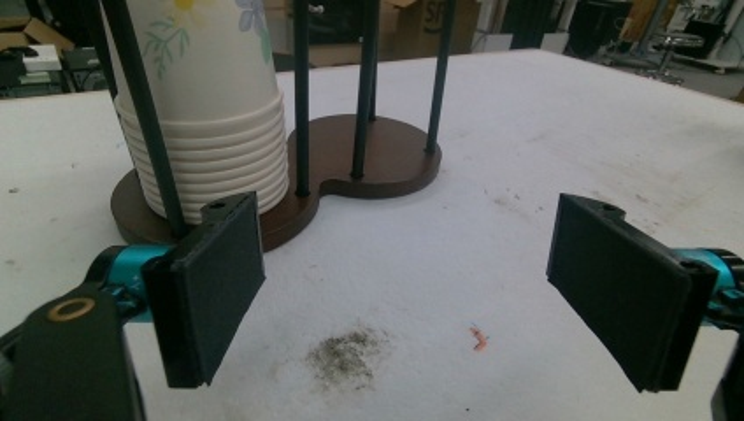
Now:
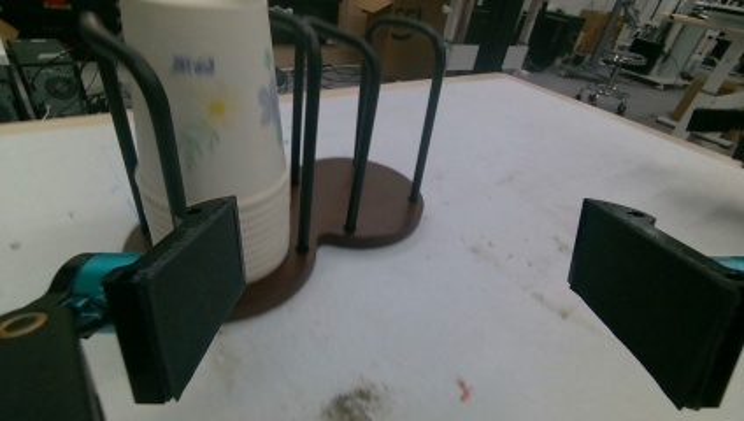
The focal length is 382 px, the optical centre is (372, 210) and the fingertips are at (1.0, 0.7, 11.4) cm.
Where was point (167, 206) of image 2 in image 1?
[137, 124]
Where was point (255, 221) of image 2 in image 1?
[240, 146]
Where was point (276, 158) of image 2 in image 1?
[262, 76]
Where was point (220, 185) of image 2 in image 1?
[197, 98]
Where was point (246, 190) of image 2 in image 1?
[229, 107]
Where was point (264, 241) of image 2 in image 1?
[252, 172]
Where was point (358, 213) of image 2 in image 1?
[365, 158]
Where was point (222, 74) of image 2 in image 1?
out of view
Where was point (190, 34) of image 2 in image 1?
out of view
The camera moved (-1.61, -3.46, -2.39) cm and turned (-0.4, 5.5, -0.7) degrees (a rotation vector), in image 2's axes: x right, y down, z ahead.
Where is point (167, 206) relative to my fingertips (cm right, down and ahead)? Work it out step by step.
In image 1: (137, 124)
Lens distortion: small
With the camera's turn undone = (137, 124) rotated by (0.4, -5.5, 0.7) degrees = (84, 112)
Disparity in y = 112 - 206 = -94 px
Pixels from centre = 112 - 210 = -98 px
Depth = (focal length · move down - pixels from centre · move ahead) / disparity = (382 · (-3.46) - (-98) · (-2.39)) / (-94) = (-1321.72 - 234.22) / (-94) = -1555.94 / (-94) = 16.6 cm
Right of the camera = (x - centre x) · depth / focal length = (167 - 372) · 16.6 / 382 = -8.9 cm
Down from the camera = (y - centre y) · depth / focal length = (206 - 210) · 16.6 / 382 = -0.2 cm
From the fingertips = (right, down, depth) - fingertips = (-8.9, -0.2, 16.6) - (1.0, 0.7, 11.4) = (-9.9, -0.9, 5.2) cm
Would closing now pinch that exact spot? no
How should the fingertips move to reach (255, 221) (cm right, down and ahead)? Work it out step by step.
In image 1: (240, 146)
Lens distortion: small
With the camera's turn undone = (240, 146) rotated by (0.4, -5.5, 0.7) degrees = (198, 139)
Disparity in y = 139 - 221 = -82 px
Pixels from centre = 139 - 210 = -71 px
Depth = (focal length · move down - pixels from centre · move ahead) / disparity = (382 · (-3.46) - (-71) · (-2.39)) / (-82) = (-1321.72 - 169.69) / (-82) = -1491.41 / (-82) = 18.2 cm
Right of the camera = (x - centre x) · depth / focal length = (255 - 372) · 18.2 / 382 = -5.6 cm
Down from the camera = (y - centre y) · depth / focal length = (221 - 210) · 18.2 / 382 = 0.5 cm
From the fingertips = (right, down, depth) - fingertips = (-5.6, 0.5, 18.2) - (1.0, 0.7, 11.4) = (-6.6, -0.2, 6.8) cm
Would closing now pinch that exact spot? no
